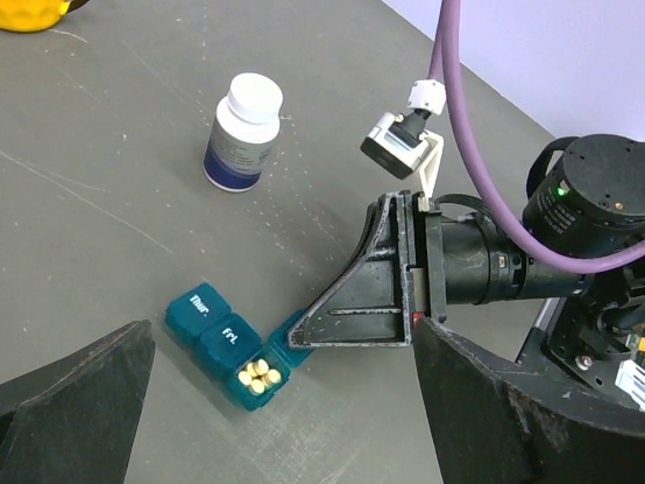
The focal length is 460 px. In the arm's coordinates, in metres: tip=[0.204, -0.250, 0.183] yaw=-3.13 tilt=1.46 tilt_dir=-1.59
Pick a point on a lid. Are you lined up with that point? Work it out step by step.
Lid: at (255, 96)
Spot straight below the gripper: (204, 446)
Offset right in the picture ≈ 0.000 m
Offset up in the picture ≈ 0.220 m
Picture right, in the arm's axes = (cos(yaw), sin(yaw)) = (cos(-3.13), sin(-3.13)) = (-1.000, -0.012)
Picture up, in the arm's axes = (-sin(yaw), cos(yaw)) = (0.012, -1.000)
Move = offset right × picture right + offset up × picture up = 0.000 × (-1.000, -0.012) + 0.220 × (0.012, -1.000) = (0.003, -0.220) m
Target = tip + move = (0.204, -0.250) + (0.003, -0.220) = (0.207, -0.470) m
Length of the move = √(0.003² + (-0.220)²) = 0.220 m
Lined up (within 0.02 m)? 0.220 ≥ 0.02, so no
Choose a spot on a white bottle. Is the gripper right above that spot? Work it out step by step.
White bottle: at (247, 123)
Spot straight below the gripper: (204, 446)
Offset right in the picture ≈ -0.003 m
Offset up in the picture ≈ 0.209 m
Picture right, in the arm's axes = (cos(yaw), sin(yaw)) = (cos(-3.13), sin(-3.13)) = (-1.000, -0.012)
Picture up, in the arm's axes = (-sin(yaw), cos(yaw)) = (0.012, -1.000)
Move = offset right × picture right + offset up × picture up = -0.003 × (-1.000, -0.012) + 0.209 × (0.012, -1.000) = (0.006, -0.209) m
Target = tip + move = (0.204, -0.250) + (0.006, -0.209) = (0.210, -0.459) m
Length of the move = √(0.006² + (-0.209)²) = 0.209 m
Lined up (within 0.02 m)? 0.209 ≥ 0.02, so no
